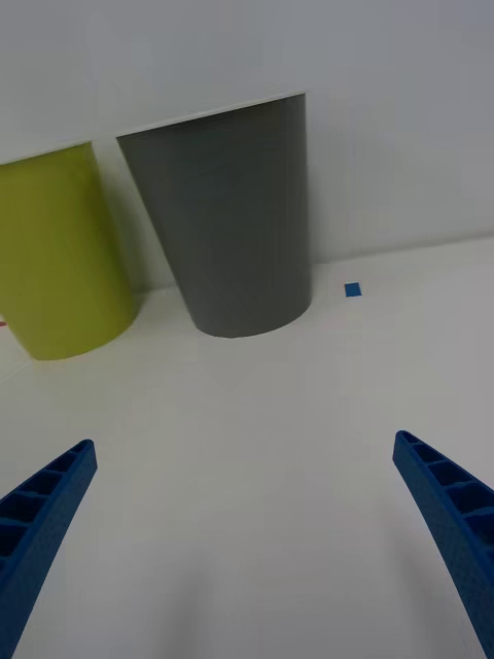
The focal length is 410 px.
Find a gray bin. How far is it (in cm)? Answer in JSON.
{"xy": [237, 227], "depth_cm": 39.5}
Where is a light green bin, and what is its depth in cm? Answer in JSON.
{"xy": [56, 257], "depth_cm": 44.6}
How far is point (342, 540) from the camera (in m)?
0.24
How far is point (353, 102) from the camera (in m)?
0.49
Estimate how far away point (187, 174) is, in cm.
36.4
